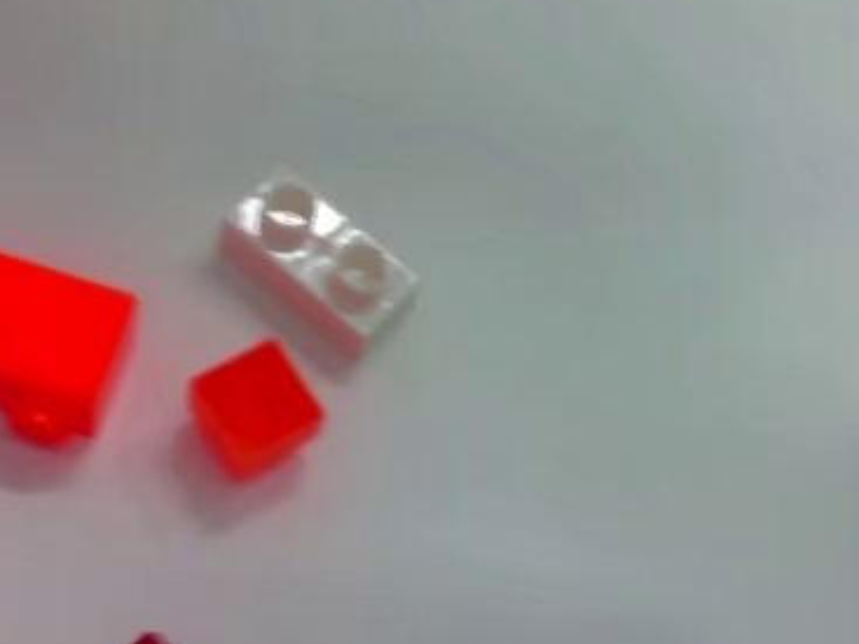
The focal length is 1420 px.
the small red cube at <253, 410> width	1.8cm
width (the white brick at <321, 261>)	1.7cm
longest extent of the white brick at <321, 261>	3.2cm
